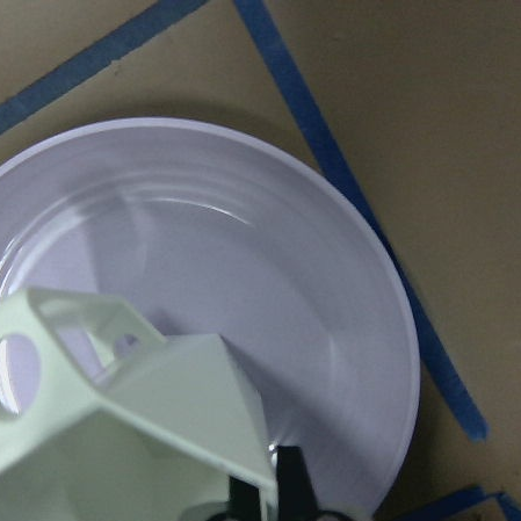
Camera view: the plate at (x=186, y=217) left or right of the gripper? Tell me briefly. My answer: left.
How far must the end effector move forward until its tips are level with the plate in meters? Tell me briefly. Around 0.063 m to go.
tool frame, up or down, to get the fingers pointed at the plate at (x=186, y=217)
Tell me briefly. It's up in the gripper's frame.
